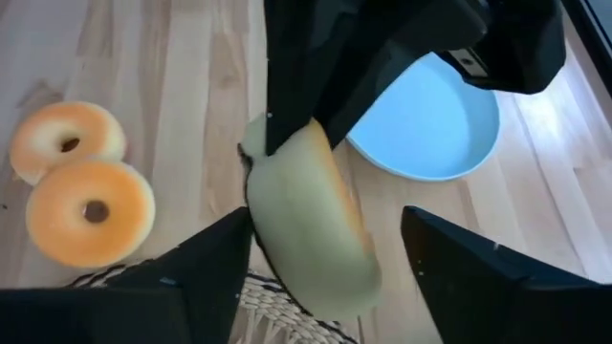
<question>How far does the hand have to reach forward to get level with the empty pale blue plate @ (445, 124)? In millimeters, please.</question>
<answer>239 mm</answer>
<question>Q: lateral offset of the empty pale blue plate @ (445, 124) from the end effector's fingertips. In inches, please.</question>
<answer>Right by 5.6 in</answer>
